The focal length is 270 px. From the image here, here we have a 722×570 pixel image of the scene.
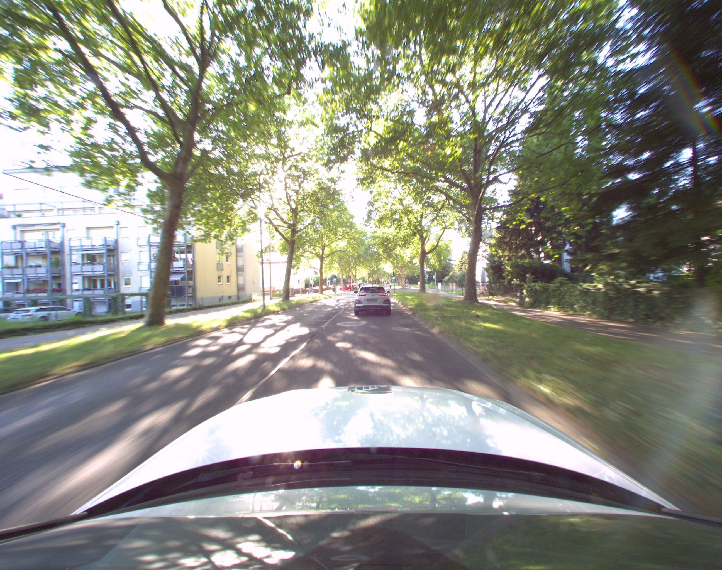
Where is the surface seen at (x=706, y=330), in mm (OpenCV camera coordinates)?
(11336, 1541, 8991)

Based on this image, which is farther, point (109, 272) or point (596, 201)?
point (109, 272)

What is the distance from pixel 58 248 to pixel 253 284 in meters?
20.6

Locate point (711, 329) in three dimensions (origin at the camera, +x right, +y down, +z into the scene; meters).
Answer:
(11.30, 1.48, 8.84)

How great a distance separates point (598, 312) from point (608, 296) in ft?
3.51

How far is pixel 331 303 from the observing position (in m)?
22.8

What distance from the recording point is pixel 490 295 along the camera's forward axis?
27.6 meters

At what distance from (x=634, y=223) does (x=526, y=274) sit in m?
9.21

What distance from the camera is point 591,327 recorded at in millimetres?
10383

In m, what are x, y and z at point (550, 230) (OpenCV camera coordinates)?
(16.01, -4.56, 23.43)

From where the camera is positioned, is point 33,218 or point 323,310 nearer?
point 323,310

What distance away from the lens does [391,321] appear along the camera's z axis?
36.8ft

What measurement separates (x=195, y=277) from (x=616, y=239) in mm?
34367

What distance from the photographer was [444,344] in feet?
21.9

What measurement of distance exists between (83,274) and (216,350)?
34591mm

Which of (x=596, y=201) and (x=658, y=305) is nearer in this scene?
(x=596, y=201)

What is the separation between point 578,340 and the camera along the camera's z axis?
18.8 feet

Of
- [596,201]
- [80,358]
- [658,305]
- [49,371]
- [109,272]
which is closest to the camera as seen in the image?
[49,371]

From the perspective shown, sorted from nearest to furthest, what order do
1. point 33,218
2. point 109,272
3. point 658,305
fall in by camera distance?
point 658,305 < point 109,272 < point 33,218

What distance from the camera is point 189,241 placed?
14.8 metres

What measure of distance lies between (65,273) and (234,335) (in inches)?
1438

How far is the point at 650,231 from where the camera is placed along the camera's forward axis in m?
8.70

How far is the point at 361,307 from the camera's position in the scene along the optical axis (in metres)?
12.9
